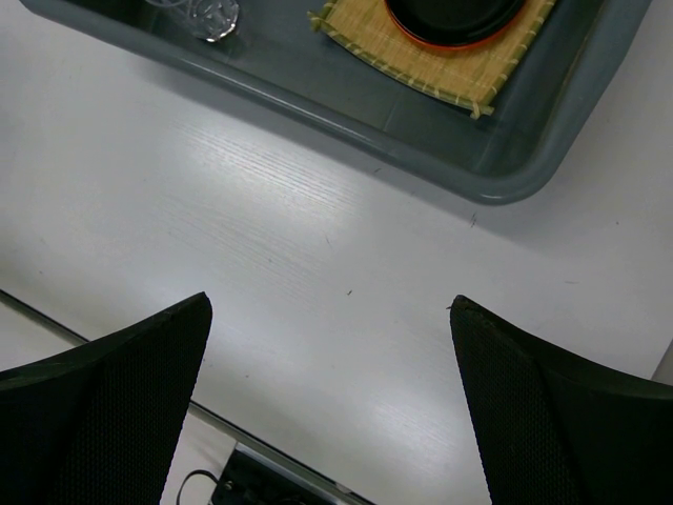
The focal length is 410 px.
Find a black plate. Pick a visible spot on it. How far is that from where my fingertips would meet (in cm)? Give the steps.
Where the fingertips would meet: pixel (329, 302), depth ≈ 14.9 cm
Black plate: pixel (447, 23), depth ≈ 42.0 cm
Forward = object depth − fingertip depth = 42.0 − 14.9 = 27.1 cm
Right of the fingertips ≈ 11.0 cm
Down from the fingertips ≈ -25.1 cm
Total distance = √(forward² + right² + down²) = √(27.1² + 11.0² + (-25.1)²) = 38.5 cm
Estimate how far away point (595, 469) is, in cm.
6.4
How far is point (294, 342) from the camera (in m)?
0.48
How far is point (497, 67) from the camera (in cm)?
42.2
